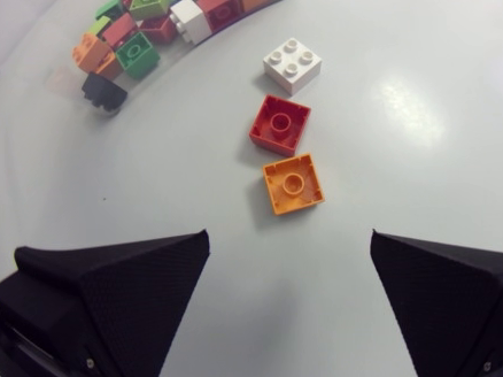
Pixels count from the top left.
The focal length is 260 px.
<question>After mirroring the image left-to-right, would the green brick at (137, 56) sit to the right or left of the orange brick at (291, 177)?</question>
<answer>right</answer>
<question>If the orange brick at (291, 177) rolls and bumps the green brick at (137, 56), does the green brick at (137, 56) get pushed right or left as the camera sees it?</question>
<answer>left</answer>
